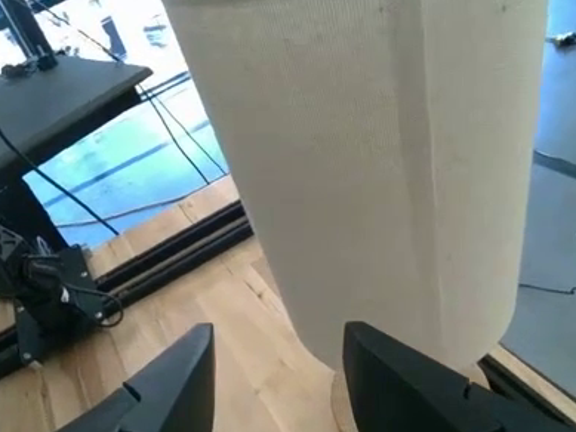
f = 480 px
Say how far the tool tip is from the tall white cylinder.
Around 0.099 m.
